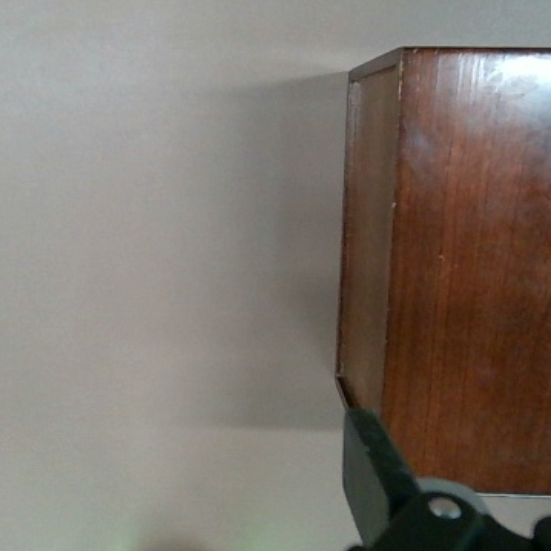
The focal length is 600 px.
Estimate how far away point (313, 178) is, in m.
0.650
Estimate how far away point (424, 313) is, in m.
0.447
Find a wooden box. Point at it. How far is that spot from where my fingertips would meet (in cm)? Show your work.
Where the fingertips would meet: pixel (168, 440), depth: about 16.4 cm
Wooden box: pixel (516, 330), depth: about 44.5 cm
Forward = object depth - fingertip depth = 44.5 - 16.4 = 28.1 cm
Right of the fingertips: about 24.4 cm
Down from the fingertips: about 2.4 cm
Distance = sqrt(forward^2 + right^2 + down^2) = sqrt(28.1^2 + 24.4^2 + 2.4^2) = 37.3 cm
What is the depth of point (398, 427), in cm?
46.1
